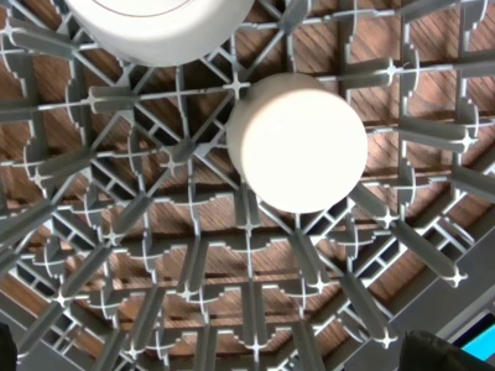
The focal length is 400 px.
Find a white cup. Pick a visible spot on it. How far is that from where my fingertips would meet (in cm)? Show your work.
Where the fingertips would meet: pixel (204, 346), depth ≈ 9.5 cm
White cup: pixel (297, 136), depth ≈ 17.7 cm
Ahead = object depth − fingertip depth = 17.7 − 9.5 = 8.2 cm
Right of the fingertips ≈ 4.0 cm
Down from the fingertips ≈ -6.4 cm
Total distance = √(ahead² + right² + down²) = √(8.2² + 4.0² + (-6.4)²) = 11.1 cm
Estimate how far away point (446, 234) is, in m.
0.29
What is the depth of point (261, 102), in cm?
18.3
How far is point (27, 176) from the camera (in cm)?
30.6
